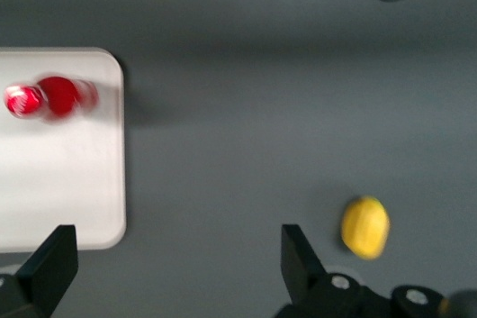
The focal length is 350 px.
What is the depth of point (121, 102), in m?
0.469
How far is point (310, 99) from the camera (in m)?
0.493
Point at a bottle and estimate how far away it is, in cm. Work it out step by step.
Location: (53, 98)
Edge pixels: (47, 77), (55, 119)
Apparent span = √((55 - 47)² + (119 - 77)²) = 43 px
Real span ≈ 4.2 cm
Distance = focal length × real span / apparent span = 350 × 4.2 / 43 = 34.2 cm
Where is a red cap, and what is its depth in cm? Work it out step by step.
Location: (23, 100)
Edge pixels: (24, 86), (24, 116)
Apparent span = 116 - 86 = 30 px
Real span ≈ 2.7 cm
Distance = focal length × real span / apparent span = 350 × 2.7 / 30 = 31.5 cm
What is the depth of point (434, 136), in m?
0.513
